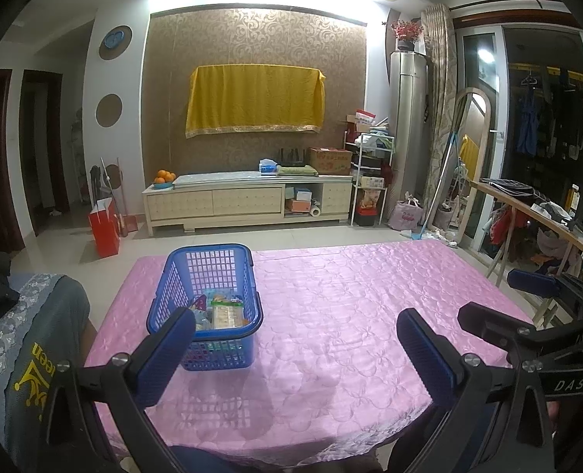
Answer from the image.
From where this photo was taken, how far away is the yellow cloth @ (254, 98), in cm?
160.9 cm.
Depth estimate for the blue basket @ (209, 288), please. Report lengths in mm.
503 mm.
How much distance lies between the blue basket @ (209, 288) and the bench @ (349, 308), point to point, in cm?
31.5 cm.
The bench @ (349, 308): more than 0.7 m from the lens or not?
No.
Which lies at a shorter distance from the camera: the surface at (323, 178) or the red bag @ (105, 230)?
The red bag @ (105, 230).
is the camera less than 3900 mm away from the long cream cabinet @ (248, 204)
Yes.
